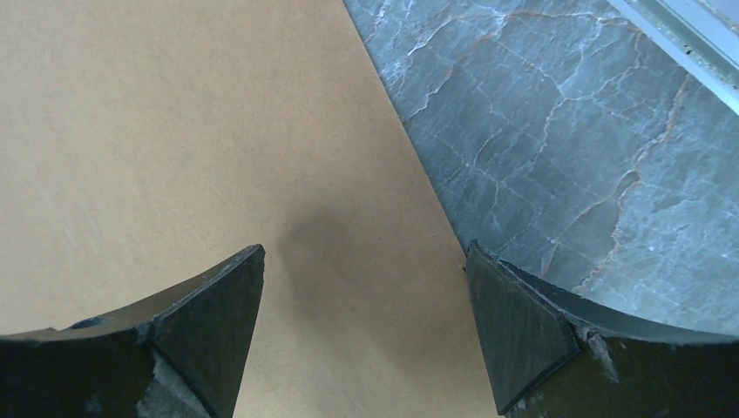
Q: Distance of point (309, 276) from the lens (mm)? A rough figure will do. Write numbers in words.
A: one hundred seventy-five millimetres
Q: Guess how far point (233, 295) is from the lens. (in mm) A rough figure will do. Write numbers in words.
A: one hundred fourteen millimetres
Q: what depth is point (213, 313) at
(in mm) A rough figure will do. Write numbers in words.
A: ninety-nine millimetres
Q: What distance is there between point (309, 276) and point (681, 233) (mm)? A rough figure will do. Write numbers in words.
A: one hundred forty-five millimetres
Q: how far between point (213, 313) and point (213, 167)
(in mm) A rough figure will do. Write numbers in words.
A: one hundred seventeen millimetres
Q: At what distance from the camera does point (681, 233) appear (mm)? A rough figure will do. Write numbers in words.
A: one hundred thirty millimetres
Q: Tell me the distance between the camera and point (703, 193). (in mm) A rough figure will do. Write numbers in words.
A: one hundred twenty-eight millimetres
